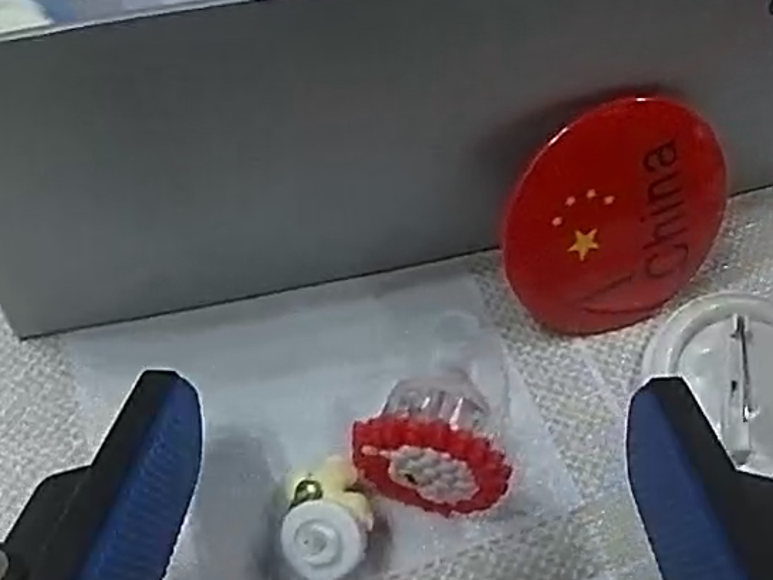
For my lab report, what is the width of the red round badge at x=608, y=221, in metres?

approx. 0.042 m

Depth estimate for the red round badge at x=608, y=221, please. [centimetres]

approx. 13.7 cm

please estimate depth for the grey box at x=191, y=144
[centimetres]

approx. 11.5 cm

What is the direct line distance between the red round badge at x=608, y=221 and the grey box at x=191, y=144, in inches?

approx. 2.6 in

